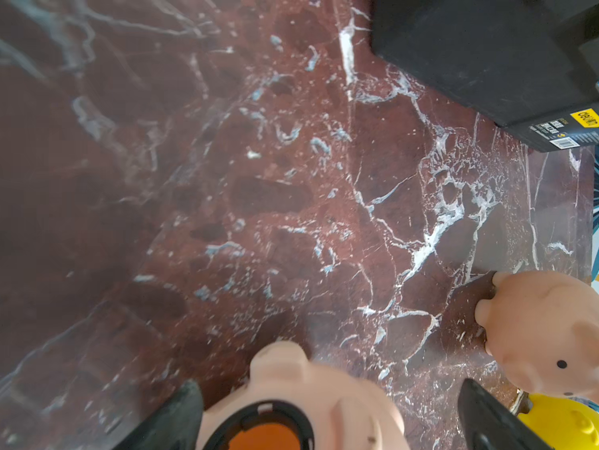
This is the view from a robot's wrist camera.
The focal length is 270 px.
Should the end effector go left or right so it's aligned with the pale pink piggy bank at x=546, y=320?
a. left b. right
b. right

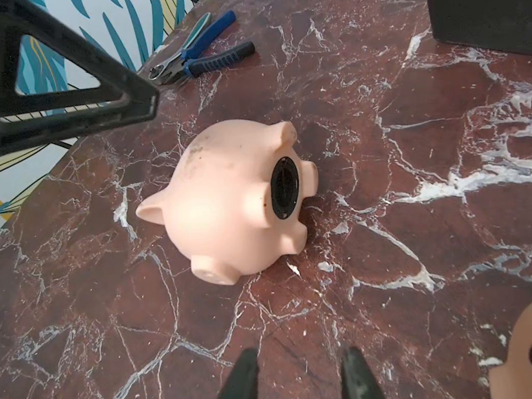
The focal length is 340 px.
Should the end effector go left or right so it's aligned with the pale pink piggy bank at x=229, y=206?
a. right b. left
b. left

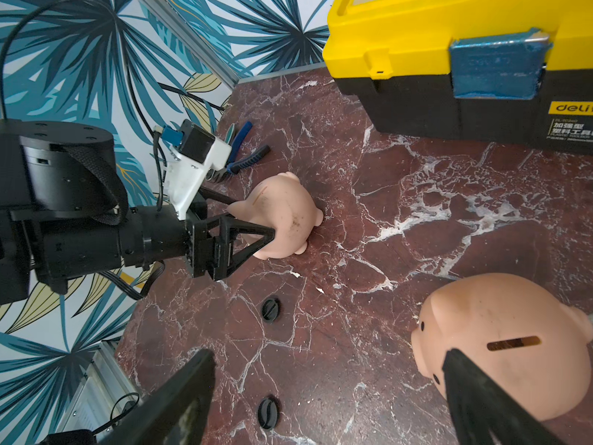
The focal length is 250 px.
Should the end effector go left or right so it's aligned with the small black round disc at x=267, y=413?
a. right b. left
b. left

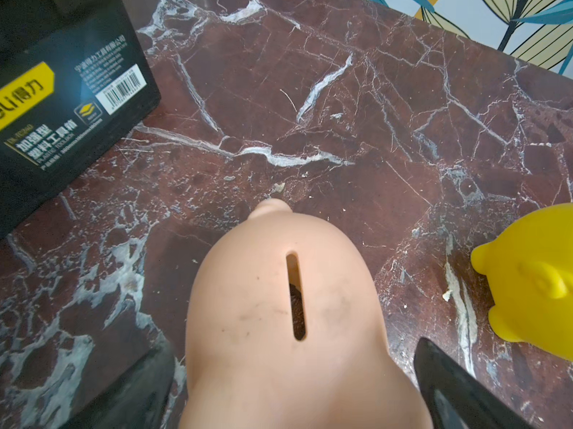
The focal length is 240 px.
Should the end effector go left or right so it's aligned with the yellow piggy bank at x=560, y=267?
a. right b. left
a. right

